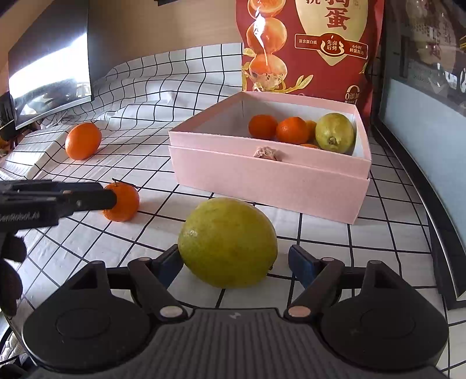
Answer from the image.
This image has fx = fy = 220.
Query: The small orange at pixel (127, 205) is how far from the camera?
Result: 194 mm
Query: What's the camera's distance to the large orange at pixel (84, 137)?
Result: 326 mm
Query: Order the green fruit at pixel (227, 240) and the pink box at pixel (212, 149) by distance to the camera: which is closest?
Result: The green fruit
Query: Confirm or deny: the green fruit at pixel (227, 240) is wider than 24 mm.
Result: Yes
